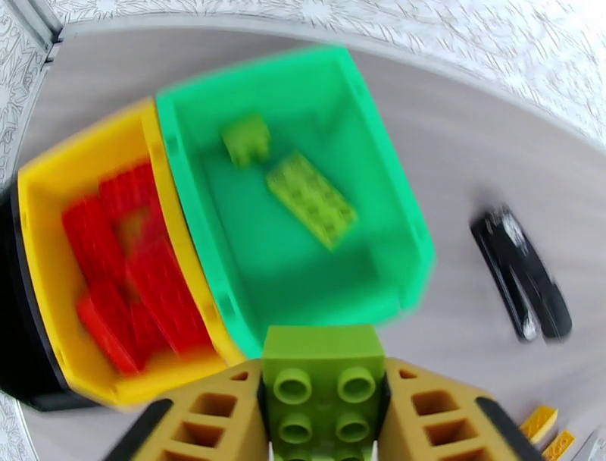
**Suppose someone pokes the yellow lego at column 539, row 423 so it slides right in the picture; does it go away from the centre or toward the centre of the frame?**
away from the centre

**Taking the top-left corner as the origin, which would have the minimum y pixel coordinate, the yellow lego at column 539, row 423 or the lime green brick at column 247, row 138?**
the lime green brick

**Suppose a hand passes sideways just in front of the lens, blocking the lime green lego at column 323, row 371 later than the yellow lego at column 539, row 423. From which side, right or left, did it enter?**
right

